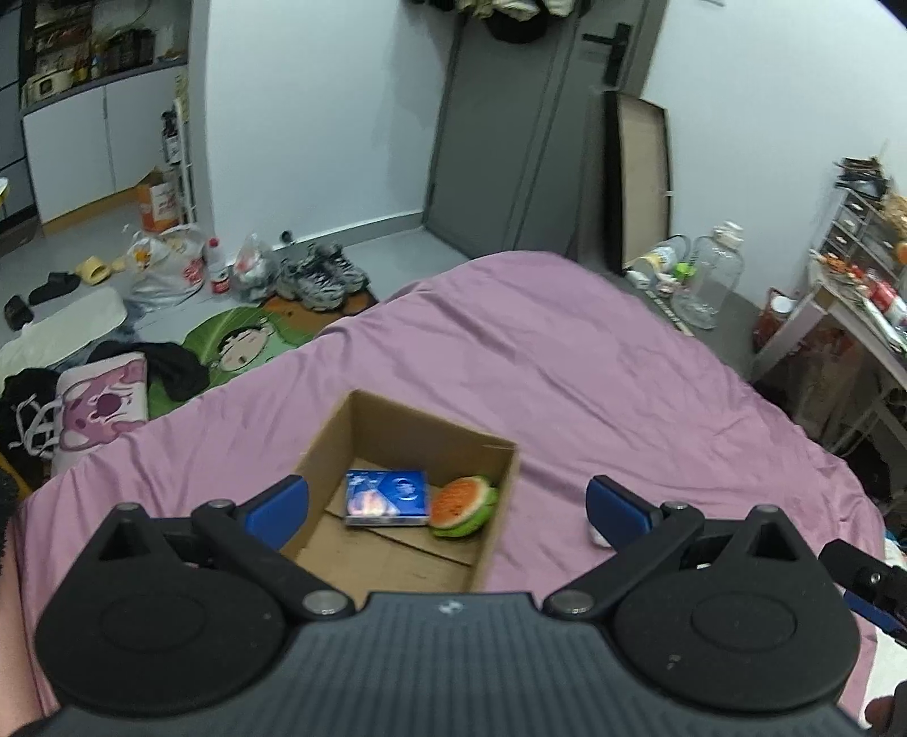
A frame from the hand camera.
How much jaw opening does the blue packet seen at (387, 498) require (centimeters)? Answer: From the image, the width of the blue packet seen at (387, 498) is estimated at 7.3 cm.
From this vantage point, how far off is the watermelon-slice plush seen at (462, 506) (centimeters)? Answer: In camera coordinates, the watermelon-slice plush seen at (462, 506) has a depth of 33.8 cm.
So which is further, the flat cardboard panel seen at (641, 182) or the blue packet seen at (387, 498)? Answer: Of the flat cardboard panel seen at (641, 182) and the blue packet seen at (387, 498), the camera is farther from the flat cardboard panel.
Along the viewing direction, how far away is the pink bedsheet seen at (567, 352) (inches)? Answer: The pink bedsheet seen at (567, 352) has a depth from the camera of 22.3 in.
